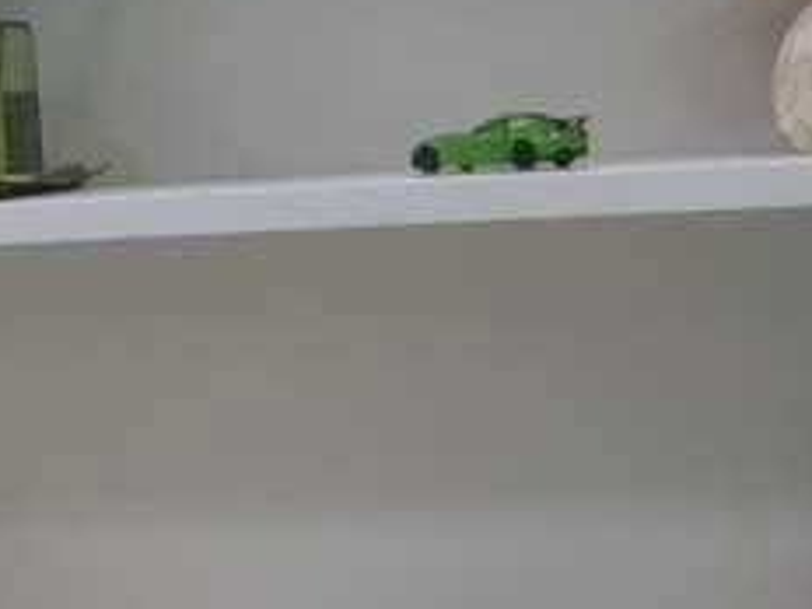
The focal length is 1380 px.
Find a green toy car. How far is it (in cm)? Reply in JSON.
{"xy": [505, 141], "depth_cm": 59.8}
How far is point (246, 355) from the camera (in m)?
0.84
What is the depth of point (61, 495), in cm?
87.7
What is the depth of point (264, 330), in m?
0.83
